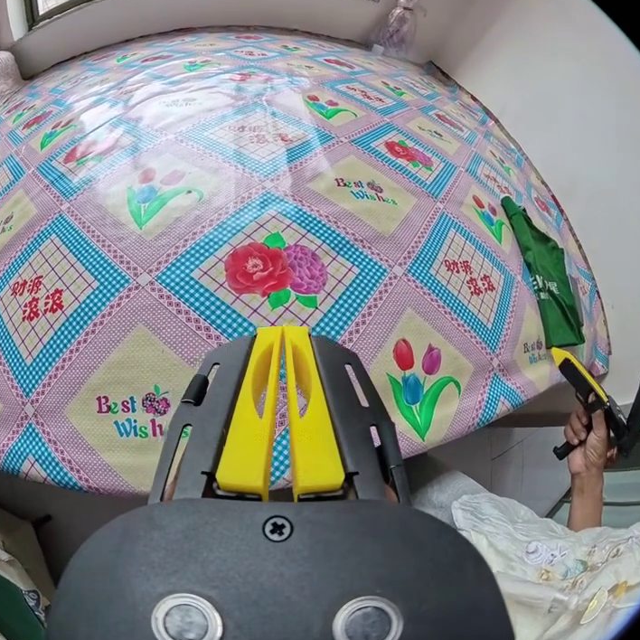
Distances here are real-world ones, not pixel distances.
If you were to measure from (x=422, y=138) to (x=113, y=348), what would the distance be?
0.85 m

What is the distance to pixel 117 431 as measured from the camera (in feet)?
0.68

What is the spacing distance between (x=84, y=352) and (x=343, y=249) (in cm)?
37.7

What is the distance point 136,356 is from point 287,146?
17.49 inches

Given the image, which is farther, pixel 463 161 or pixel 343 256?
pixel 463 161

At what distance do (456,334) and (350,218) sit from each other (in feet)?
0.82

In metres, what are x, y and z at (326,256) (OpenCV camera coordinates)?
(0.010, -0.089, 0.350)

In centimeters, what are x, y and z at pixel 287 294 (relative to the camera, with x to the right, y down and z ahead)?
(-4.1, -3.3, 31.5)

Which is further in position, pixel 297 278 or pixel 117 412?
pixel 297 278

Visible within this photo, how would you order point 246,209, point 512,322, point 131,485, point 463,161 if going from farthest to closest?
point 463,161, point 512,322, point 246,209, point 131,485

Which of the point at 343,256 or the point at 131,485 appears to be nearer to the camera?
the point at 131,485

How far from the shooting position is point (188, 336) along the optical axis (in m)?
0.26

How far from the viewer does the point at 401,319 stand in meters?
0.35

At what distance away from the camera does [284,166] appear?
15.64 inches

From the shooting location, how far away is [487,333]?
405mm

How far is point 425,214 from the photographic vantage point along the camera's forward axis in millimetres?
452

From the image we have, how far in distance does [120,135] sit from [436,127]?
898mm

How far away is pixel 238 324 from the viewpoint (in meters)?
0.28

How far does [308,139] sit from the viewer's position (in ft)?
1.46

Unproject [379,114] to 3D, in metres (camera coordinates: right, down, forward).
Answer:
(0.186, -0.581, 0.581)

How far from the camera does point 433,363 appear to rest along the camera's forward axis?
1.148 ft

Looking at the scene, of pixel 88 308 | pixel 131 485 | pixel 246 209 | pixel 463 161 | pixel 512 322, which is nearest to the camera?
pixel 131 485

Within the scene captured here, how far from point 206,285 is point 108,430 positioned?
21.4cm
